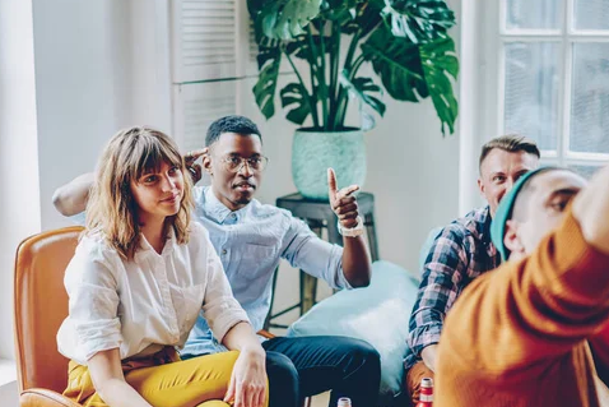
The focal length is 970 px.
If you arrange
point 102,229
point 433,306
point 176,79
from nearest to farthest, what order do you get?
point 102,229 → point 433,306 → point 176,79

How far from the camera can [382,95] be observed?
384cm

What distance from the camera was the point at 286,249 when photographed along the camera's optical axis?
3.00 meters

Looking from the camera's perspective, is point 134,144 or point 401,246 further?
point 401,246

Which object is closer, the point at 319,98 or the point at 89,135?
the point at 89,135

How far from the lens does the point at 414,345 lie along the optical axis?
9.34ft

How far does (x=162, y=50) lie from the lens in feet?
11.2

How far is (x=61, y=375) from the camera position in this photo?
8.23 feet

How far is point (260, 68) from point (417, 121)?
0.70m

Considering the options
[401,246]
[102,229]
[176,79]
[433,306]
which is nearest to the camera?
[102,229]

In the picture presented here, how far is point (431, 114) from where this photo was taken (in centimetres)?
403

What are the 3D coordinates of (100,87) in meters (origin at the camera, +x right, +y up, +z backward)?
(-0.68, 0.39, -3.26)

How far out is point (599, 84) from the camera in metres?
3.55

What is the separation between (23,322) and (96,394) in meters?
0.33

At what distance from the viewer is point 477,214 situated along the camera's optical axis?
2.92 meters

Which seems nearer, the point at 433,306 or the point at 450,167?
the point at 433,306

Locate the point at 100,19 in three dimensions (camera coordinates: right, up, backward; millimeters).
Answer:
(-677, 607, -3248)

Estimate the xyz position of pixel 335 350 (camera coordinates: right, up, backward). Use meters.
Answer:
(0.09, -0.43, -2.85)

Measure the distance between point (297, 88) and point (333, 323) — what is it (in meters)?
1.07

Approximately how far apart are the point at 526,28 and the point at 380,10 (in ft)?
1.82

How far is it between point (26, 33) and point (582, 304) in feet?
7.81

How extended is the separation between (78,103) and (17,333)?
3.14 ft

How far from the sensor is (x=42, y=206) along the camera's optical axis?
3049 mm
